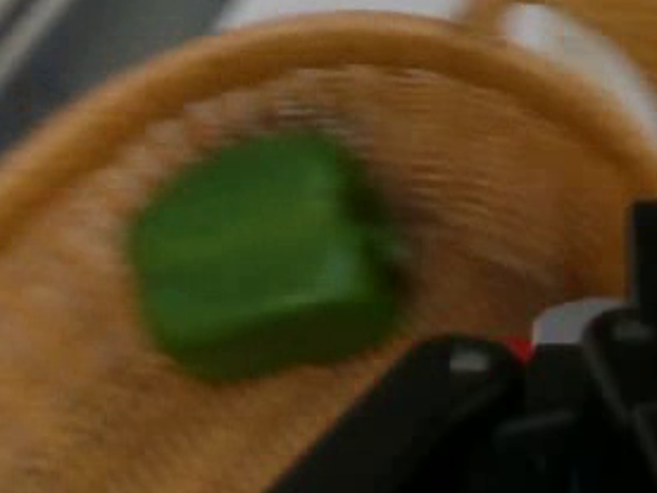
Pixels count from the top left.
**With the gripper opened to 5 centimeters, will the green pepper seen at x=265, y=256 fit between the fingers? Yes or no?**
no

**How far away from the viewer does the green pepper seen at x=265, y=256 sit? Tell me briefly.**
The camera is 44.2 centimeters from the green pepper seen at x=265, y=256.

